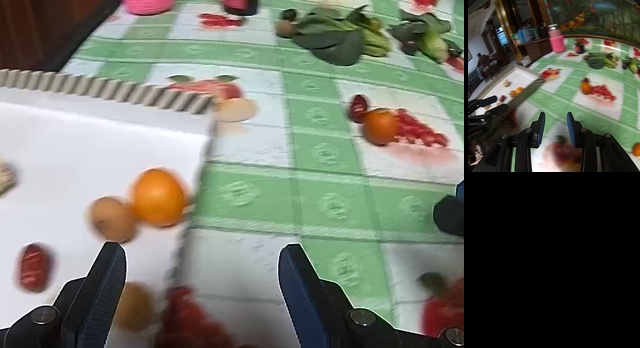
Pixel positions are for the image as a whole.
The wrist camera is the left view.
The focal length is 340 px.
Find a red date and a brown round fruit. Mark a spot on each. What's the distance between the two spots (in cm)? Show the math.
Red date: pixel (34, 267), depth ≈ 16.5 cm
Brown round fruit: pixel (111, 218), depth ≈ 18.1 cm
Gap in the image plane ≈ 5.0 cm
Depth gap = 18.1 - 16.5 = 1.6 cm
Distance = √(gap in the image plane² + depth gap²) = √(5.0² + 1.6²) = 5.2 cm
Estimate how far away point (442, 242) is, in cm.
19.8
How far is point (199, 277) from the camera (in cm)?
18.8
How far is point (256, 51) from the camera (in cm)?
37.6
